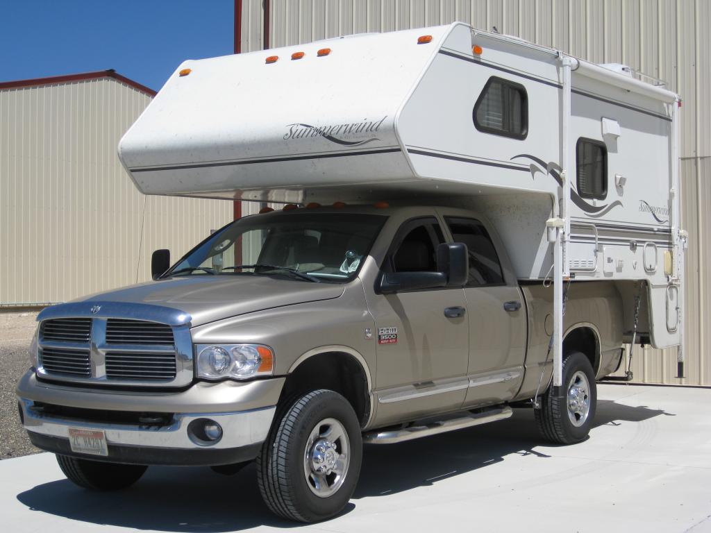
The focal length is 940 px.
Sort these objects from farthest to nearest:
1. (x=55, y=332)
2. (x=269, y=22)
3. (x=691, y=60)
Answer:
(x=269, y=22)
(x=691, y=60)
(x=55, y=332)

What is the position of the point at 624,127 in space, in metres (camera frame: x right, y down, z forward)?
(2.64, -1.37, 9.20)

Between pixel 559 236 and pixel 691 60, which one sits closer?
pixel 559 236

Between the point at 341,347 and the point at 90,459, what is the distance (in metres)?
1.70

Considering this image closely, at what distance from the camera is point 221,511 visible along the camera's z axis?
6285 millimetres

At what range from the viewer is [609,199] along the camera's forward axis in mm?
8844

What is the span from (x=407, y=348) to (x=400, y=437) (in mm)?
618

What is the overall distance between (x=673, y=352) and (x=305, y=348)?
780 centimetres

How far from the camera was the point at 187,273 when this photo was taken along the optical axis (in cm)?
714

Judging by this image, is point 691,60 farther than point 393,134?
Yes

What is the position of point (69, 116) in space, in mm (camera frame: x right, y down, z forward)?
(-7830, -4119, 25641)

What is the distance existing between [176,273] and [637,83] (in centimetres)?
497

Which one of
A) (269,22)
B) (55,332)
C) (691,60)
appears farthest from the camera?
(269,22)

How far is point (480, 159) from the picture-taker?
7.06m

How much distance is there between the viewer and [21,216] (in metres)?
24.9

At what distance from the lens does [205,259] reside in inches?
288

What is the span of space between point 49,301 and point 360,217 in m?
20.3

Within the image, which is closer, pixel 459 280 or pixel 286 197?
pixel 459 280

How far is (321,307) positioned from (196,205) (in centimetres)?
2304

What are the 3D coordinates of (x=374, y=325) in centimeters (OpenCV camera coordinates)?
(13, 40, 633)

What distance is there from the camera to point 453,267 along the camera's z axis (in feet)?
21.7

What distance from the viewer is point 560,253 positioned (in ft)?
25.7

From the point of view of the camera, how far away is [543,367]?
813 centimetres
